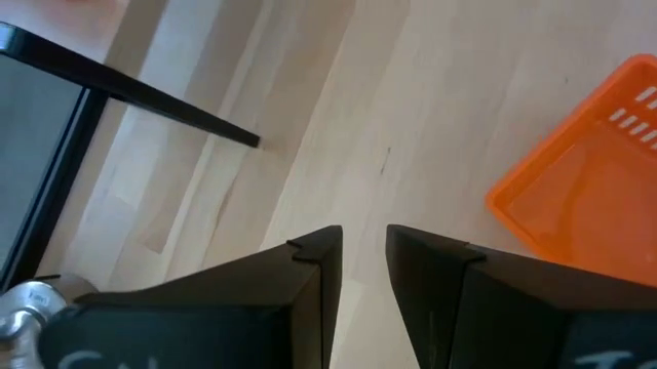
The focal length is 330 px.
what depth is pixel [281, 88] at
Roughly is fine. Its depth is about 12in.
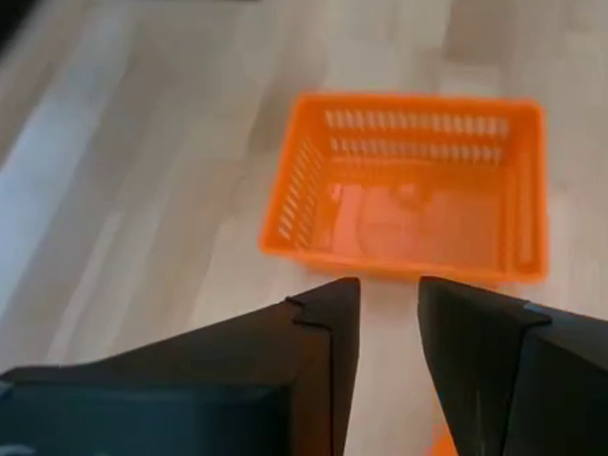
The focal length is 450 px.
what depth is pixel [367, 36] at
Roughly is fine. Its depth is about 15in.
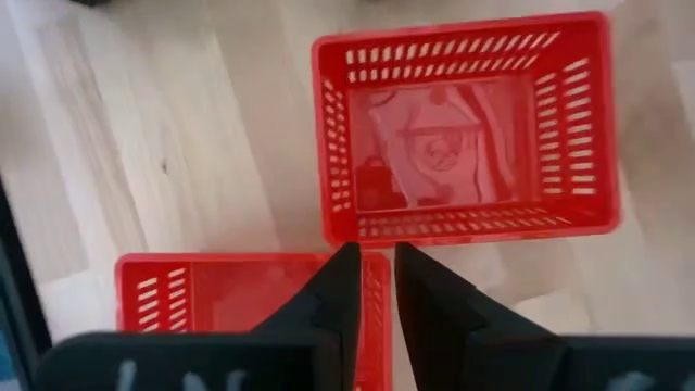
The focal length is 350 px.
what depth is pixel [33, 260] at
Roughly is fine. Its depth is about 10in.
